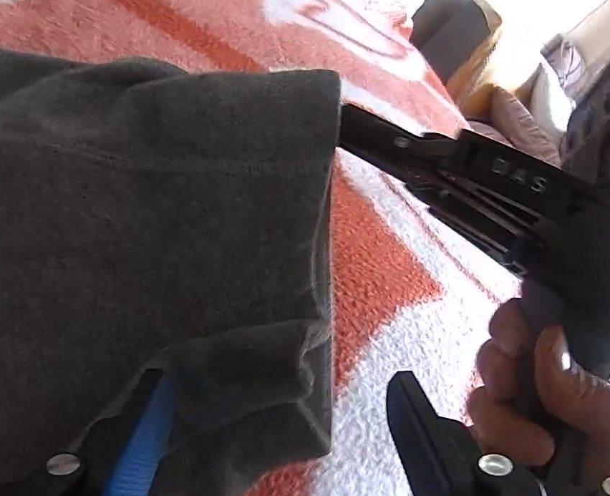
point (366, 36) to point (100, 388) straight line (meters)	0.607
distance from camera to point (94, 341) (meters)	0.140
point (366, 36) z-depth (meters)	0.596
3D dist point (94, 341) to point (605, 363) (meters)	0.192
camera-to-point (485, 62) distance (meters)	1.078
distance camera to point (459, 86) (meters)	1.119
